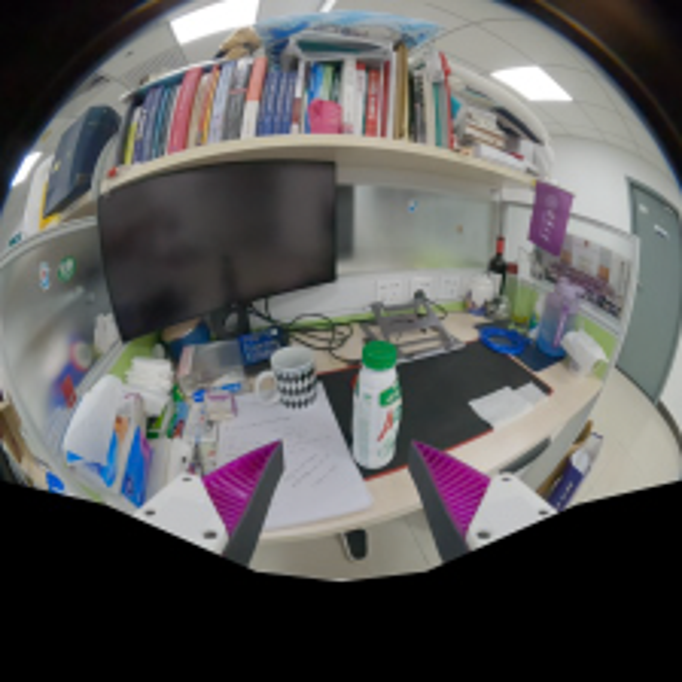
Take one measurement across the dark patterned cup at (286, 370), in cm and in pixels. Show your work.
Real size ≈ 11.0 cm
Edges: (286, 348), (286, 406)
Apparent size = 406 − 348 = 58 px
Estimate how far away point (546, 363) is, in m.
0.578
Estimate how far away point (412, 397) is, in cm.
51.8
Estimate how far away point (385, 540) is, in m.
1.023
